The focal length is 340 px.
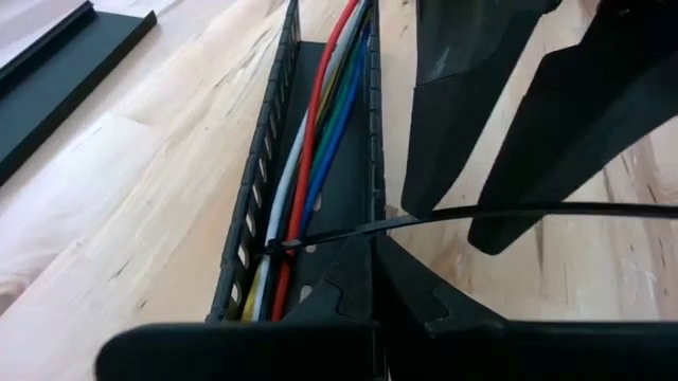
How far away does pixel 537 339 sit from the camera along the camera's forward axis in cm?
3.5

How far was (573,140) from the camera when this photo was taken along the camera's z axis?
3.18 inches

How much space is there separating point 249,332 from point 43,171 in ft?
0.597

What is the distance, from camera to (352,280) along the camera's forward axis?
7.4 cm

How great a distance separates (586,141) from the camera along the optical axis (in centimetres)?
7.9

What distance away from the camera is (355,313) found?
0.061 m

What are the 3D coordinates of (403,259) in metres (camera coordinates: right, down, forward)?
(0.015, 0.016, 0.086)

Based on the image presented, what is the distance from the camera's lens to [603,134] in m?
0.078

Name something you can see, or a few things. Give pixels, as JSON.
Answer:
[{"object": "cables", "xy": [317, 126]}, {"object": "black slotted channel", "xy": [249, 212]}, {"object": "thin black ziptie", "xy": [329, 237]}]

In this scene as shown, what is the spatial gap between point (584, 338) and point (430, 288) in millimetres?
36

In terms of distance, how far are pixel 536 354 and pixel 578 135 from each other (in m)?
0.064

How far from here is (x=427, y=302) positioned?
0.065m

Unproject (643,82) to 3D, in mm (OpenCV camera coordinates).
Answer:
(64, -24, 73)

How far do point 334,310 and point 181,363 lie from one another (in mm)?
30

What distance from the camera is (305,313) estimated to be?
0.198 feet
